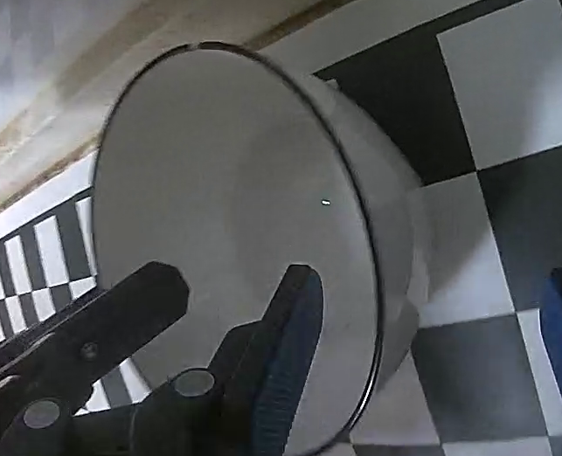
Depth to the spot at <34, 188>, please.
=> Its depth is about 0.334 m.
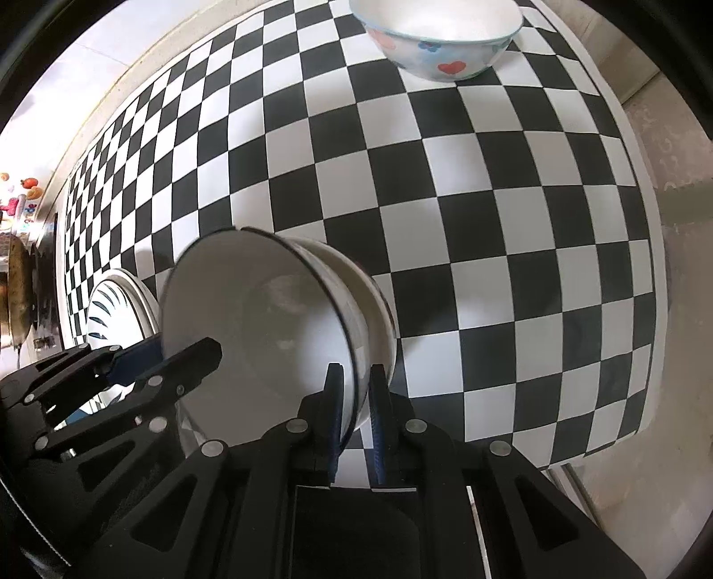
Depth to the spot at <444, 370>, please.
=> Its depth is about 0.179 m.
